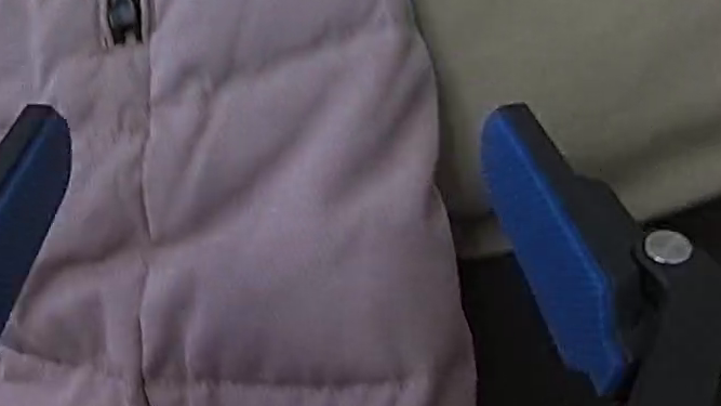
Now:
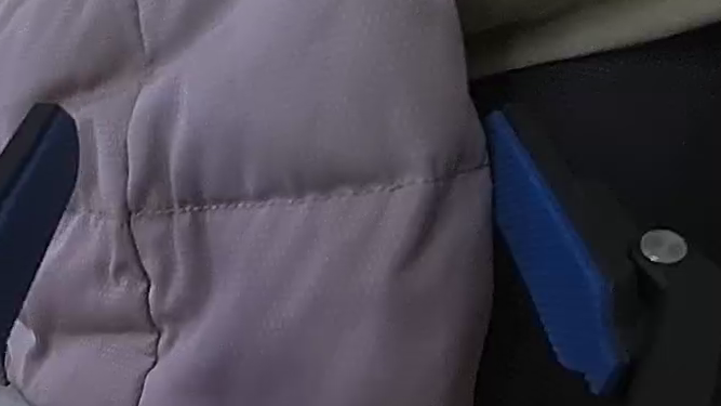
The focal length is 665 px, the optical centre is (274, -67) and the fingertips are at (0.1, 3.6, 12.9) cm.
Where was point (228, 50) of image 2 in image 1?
[243, 256]
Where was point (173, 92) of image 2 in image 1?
[188, 288]
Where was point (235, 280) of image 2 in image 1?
out of view
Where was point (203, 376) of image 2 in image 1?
out of view
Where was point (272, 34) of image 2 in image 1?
[289, 251]
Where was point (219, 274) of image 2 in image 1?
out of view
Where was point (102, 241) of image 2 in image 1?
[113, 398]
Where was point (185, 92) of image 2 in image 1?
[201, 291]
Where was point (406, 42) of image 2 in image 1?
[414, 273]
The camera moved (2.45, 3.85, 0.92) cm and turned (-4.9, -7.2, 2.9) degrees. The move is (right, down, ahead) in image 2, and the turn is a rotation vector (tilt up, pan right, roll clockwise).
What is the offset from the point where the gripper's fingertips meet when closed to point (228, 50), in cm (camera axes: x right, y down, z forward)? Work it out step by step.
Match in image 1: (243, 256)
Lens distortion: too large to triangulate
Estimated depth ≈ 13.8 cm
Right of the camera = (x - centre x) * depth / focal length = (228 - 274) * 13.8 / 665 = -1.0 cm
Down from the camera = (y - centre y) * depth / focal length = (50 - (-67)) * 13.8 / 665 = 2.4 cm
Offset = (right, down, depth) - fingertips = (-1.0, 2.4, 13.8) - (0.1, 3.6, 12.9) = (-1.1, -1.2, 0.9) cm
Between the fingers? maybe
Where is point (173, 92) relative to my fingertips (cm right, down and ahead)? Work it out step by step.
Match in image 1: (188, 288)
Lens distortion: too large to triangulate
Estimated depth ≈ 14.5 cm
Right of the camera ≈ -2.3 cm
Down from the camera ≈ 3.6 cm
Offset = (right, down, depth) - fingertips = (-2.3, 3.6, 14.5) - (0.1, 3.6, 12.9) = (-2.4, 0.0, 1.6) cm
Between the fingers? no
